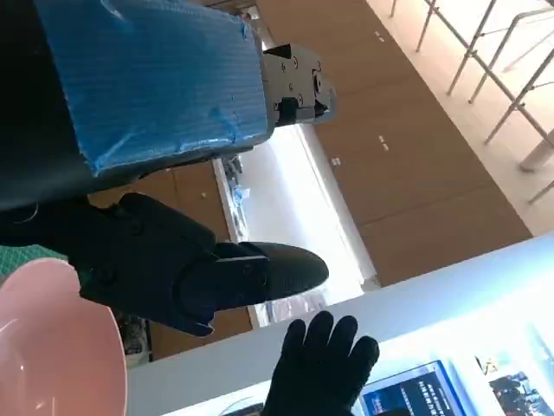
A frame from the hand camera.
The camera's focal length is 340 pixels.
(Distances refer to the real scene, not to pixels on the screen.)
the spot at (409, 73) distance from the spot at (399, 19):
0.94 meters.
the spot at (409, 73) depth (from camera):
2.15 meters.
z offset the spot at (311, 200) from the spot at (395, 298):
1.01 meters.
